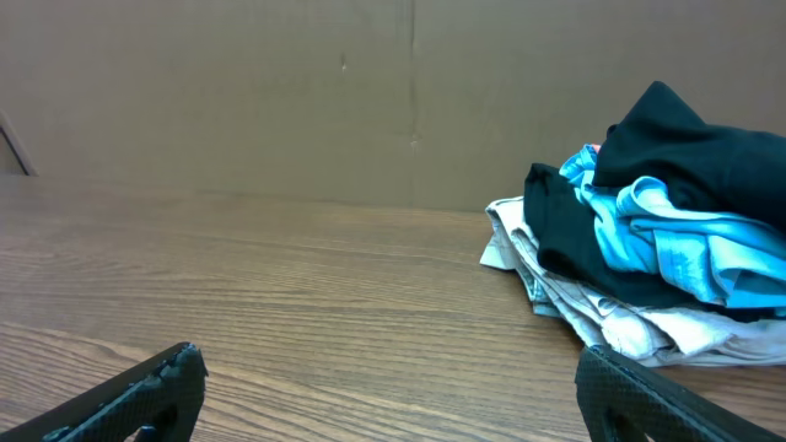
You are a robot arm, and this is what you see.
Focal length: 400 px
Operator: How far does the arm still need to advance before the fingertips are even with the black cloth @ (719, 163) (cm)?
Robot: The black cloth @ (719, 163): 21.5cm.
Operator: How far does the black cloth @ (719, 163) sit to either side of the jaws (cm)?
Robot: Something like 24.4cm right.
